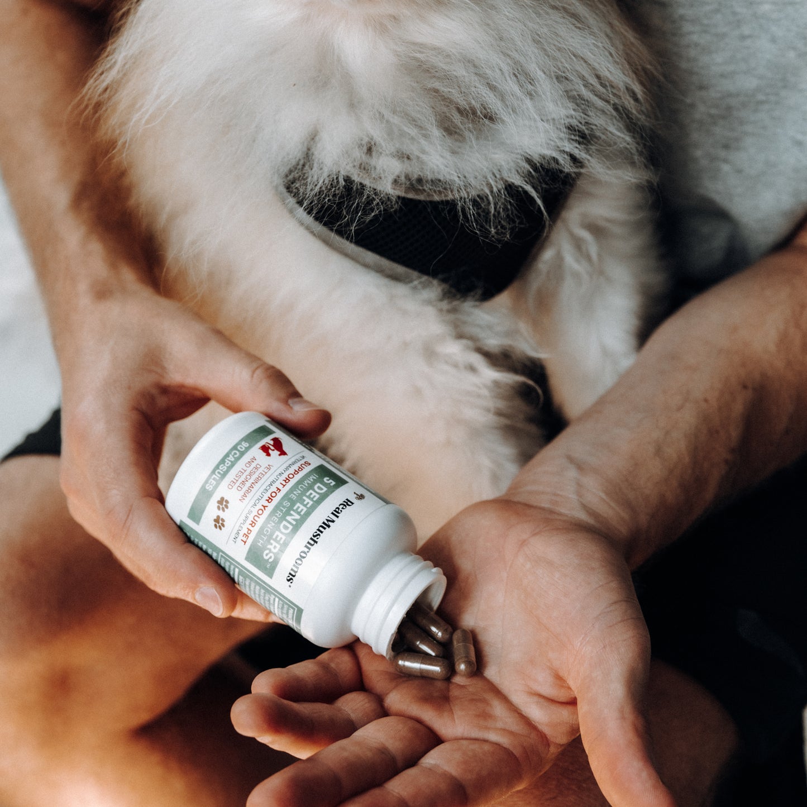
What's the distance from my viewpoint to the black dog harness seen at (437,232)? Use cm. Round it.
51
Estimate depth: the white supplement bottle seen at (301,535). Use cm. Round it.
40
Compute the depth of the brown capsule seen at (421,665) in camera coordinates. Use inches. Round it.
16
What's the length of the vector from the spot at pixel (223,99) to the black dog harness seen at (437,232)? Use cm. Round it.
12
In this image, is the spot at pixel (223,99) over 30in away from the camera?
Nope.
